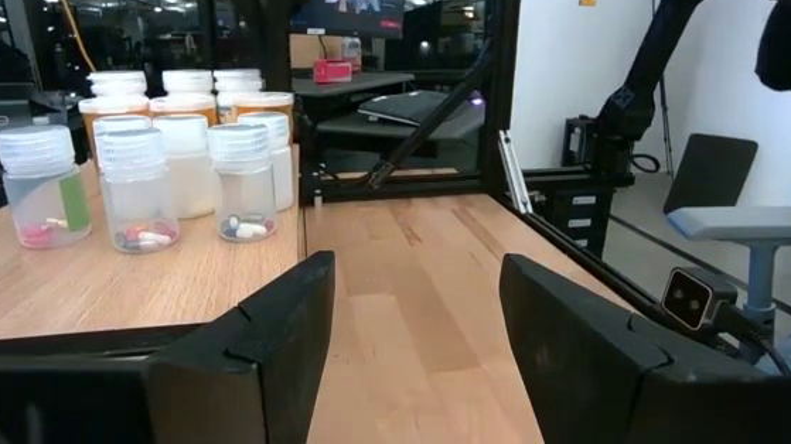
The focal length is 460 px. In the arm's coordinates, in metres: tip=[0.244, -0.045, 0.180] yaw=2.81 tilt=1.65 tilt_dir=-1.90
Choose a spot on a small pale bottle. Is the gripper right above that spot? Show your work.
Small pale bottle: pixel (43, 181)
Going straight down, the gripper lands at: (413, 422)
Gap right in the image ≈ -0.172 m
Gap up in the image ≈ 0.110 m
Image right, in the arm's axes = (cos(yaw), sin(yaw)) = (cos(2.81), sin(2.81)) = (-0.946, 0.326)
Image up, in the arm's axes = (-sin(yaw), cos(yaw)) = (-0.326, -0.946)
Move = gap right · image right + gap up · image up = -0.172 · (-0.946, 0.326) + 0.110 · (-0.326, -0.946) = (0.127, -0.160) m
New position = tip + move = (0.244, -0.045) + (0.127, -0.160) = (0.371, -0.205) m
Distance to move = √(0.127² + (-0.160)²) = 0.204 m
Lined up (within 0.02 m)? 0.204 ≥ 0.02, so no
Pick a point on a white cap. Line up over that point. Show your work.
White cap: pixel (184, 127)
Going straight down, the gripper lands at: (413, 422)
Gap right in the image ≈ -0.130 m
Gap up in the image ≈ 0.179 m
Image right, in the arm's axes = (cos(yaw), sin(yaw)) = (cos(2.81), sin(2.81)) = (-0.946, 0.326)
Image up, in the arm's axes = (-sin(yaw), cos(yaw)) = (-0.326, -0.946)
Move = gap right · image right + gap up · image up = -0.130 · (-0.946, 0.326) + 0.179 · (-0.326, -0.946) = (0.065, -0.212) m
New position = tip + move = (0.244, -0.045) + (0.065, -0.212) = (0.309, -0.257) m
Distance to move = √(0.065² + (-0.212)²) = 0.222 m
Lined up already (within 0.02 m)? 0.222 ≥ 0.02, so no
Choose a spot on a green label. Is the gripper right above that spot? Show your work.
Green label: pixel (71, 183)
Going straight down, the gripper lands at: (413, 422)
Gap right in the image ≈ -0.167 m
Gap up in the image ≈ 0.122 m
Image right, in the arm's axes = (cos(yaw), sin(yaw)) = (cos(2.81), sin(2.81)) = (-0.946, 0.326)
Image up, in the arm's axes = (-sin(yaw), cos(yaw)) = (-0.326, -0.946)
Move = gap right · image right + gap up · image up = -0.167 · (-0.946, 0.326) + 0.122 · (-0.326, -0.946) = (0.118, -0.170) m
New position = tip + move = (0.244, -0.045) + (0.118, -0.170) = (0.362, -0.215) m
Distance to move = √(0.118² + (-0.170)²) = 0.207 m
Lined up (within 0.02 m)? 0.207 ≥ 0.02, so no
